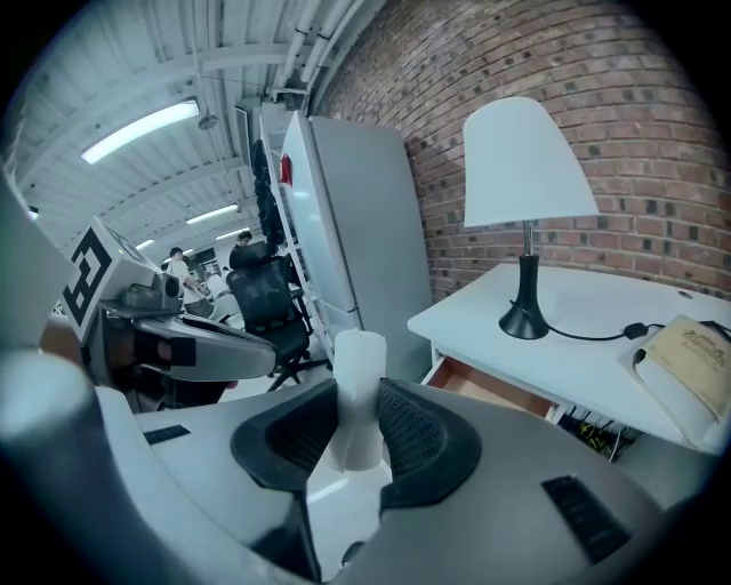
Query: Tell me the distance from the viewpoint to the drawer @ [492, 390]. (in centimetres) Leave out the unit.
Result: 35.3
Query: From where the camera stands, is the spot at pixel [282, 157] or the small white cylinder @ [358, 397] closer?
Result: small white cylinder @ [358, 397]
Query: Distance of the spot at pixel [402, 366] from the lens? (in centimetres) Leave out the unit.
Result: 95.4
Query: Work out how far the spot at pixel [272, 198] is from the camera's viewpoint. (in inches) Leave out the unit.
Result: 37.6
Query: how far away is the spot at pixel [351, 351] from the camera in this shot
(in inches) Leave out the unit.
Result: 4.3
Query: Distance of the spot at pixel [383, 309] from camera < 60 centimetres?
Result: No.
